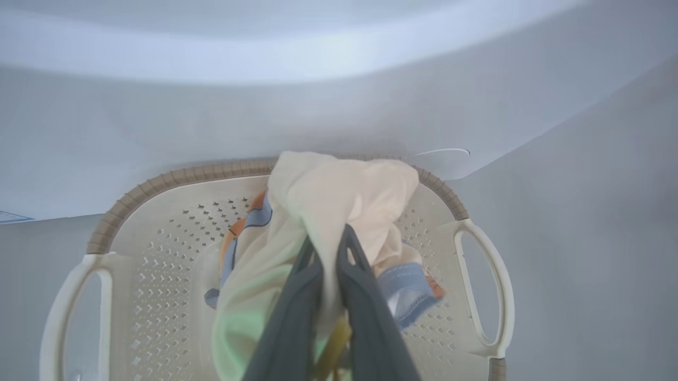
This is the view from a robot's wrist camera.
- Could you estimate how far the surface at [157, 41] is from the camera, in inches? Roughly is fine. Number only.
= 5
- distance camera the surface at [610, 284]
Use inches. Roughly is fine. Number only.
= 16
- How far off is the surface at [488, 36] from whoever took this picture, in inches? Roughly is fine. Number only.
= 5
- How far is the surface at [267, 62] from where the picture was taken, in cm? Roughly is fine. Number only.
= 15
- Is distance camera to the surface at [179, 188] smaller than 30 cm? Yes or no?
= Yes.
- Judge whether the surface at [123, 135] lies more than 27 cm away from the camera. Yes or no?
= No.
